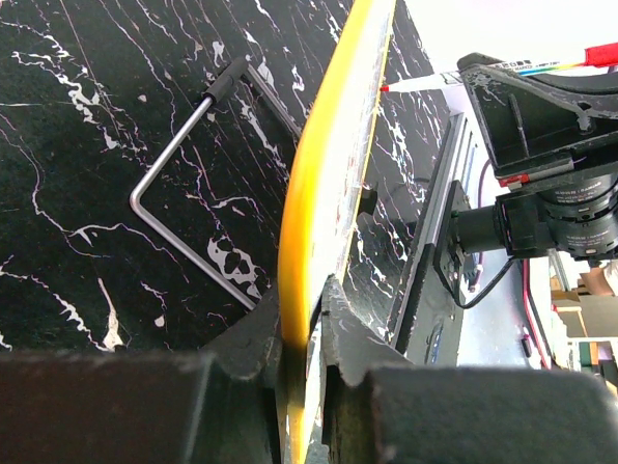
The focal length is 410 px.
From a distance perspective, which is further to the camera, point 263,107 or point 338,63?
point 263,107

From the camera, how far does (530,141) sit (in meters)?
0.291

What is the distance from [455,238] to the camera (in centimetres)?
57.2

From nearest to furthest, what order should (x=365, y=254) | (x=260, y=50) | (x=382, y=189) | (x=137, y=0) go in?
(x=137, y=0) → (x=260, y=50) → (x=365, y=254) → (x=382, y=189)

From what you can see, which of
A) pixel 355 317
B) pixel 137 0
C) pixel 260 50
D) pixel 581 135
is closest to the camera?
pixel 355 317

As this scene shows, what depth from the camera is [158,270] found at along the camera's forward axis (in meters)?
0.217

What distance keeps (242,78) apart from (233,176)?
0.264 ft

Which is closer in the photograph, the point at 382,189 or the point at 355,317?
the point at 355,317

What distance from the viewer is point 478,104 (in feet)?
0.916

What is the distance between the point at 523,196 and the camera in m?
0.498

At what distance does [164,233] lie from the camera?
22.5cm

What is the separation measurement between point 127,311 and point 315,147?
0.164 meters

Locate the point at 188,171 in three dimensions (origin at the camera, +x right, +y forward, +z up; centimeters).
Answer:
(-7.3, 24.5, 3.6)

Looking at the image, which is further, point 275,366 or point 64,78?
point 64,78

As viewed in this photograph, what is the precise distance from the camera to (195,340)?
22.7 centimetres

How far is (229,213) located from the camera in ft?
0.872

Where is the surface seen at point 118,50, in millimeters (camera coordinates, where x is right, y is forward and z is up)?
(-106, 223, 101)

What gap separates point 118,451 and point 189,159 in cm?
23.4

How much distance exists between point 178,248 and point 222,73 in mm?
132

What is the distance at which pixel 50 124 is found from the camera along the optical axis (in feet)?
0.616

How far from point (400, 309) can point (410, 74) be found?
1.149ft

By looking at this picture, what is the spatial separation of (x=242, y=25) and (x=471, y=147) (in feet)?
1.919

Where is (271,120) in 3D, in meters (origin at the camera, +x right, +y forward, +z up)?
(-0.030, 0.317, 0.087)
